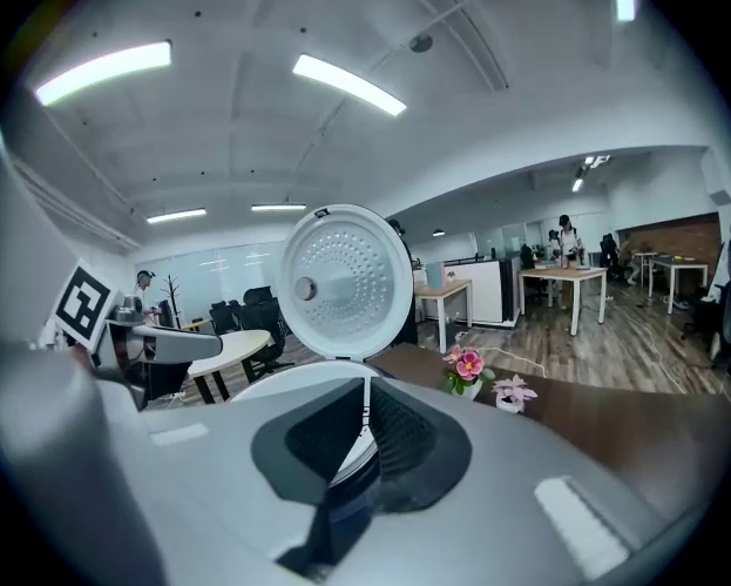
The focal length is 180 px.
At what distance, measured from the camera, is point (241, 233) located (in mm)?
4297

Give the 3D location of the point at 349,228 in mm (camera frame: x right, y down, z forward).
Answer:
(-27, -105, 277)

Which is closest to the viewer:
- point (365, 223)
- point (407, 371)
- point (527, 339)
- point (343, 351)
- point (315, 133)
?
point (365, 223)

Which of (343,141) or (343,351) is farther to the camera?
(343,141)

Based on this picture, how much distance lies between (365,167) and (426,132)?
1593 mm

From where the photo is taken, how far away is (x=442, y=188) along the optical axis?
2.386m

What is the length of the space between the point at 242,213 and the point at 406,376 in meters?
5.993

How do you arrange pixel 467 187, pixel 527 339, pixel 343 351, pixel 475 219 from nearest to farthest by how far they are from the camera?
1. pixel 343 351
2. pixel 527 339
3. pixel 467 187
4. pixel 475 219

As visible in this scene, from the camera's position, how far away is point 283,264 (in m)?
0.326

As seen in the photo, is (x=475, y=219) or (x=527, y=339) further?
(x=475, y=219)

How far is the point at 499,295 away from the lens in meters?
2.090

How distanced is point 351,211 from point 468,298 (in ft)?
8.788

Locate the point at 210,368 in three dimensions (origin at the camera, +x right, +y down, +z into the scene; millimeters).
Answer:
(-900, 438, 795)

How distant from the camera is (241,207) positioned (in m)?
4.275

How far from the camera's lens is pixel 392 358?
2.295 ft

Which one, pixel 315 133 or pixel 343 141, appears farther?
pixel 343 141

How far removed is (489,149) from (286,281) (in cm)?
296.1

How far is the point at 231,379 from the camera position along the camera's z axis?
2.087 m

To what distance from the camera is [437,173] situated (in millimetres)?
2380

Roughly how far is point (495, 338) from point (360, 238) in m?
2.435

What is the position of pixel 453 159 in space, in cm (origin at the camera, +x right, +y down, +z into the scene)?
(131.3, -201.1, 210.3)

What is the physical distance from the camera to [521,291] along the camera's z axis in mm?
2313

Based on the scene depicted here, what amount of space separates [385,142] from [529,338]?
4.026 meters
